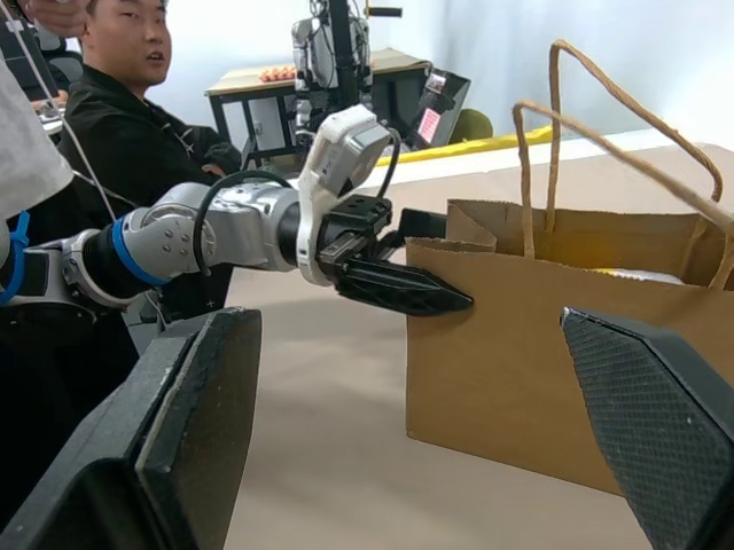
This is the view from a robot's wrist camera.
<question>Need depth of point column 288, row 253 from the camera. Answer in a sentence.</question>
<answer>Point column 288, row 253 is at a depth of 31.2 cm.</answer>
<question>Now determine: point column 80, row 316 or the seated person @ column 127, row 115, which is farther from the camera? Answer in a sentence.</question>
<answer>Checking point column 80, row 316 against the seated person @ column 127, row 115, the farther from the camera turns out to be the seated person @ column 127, row 115.</answer>
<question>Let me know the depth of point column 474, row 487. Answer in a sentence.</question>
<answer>Along the camera's viewing axis, point column 474, row 487 is 26.2 cm out.</answer>
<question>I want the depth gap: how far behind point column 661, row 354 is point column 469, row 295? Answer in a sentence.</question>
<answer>The depth of point column 469, row 295 minus the depth of point column 661, row 354 comes out to 17.0 cm.</answer>
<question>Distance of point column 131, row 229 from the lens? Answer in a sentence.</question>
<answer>As far as I can tell, point column 131, row 229 is 33.1 cm from the camera.</answer>
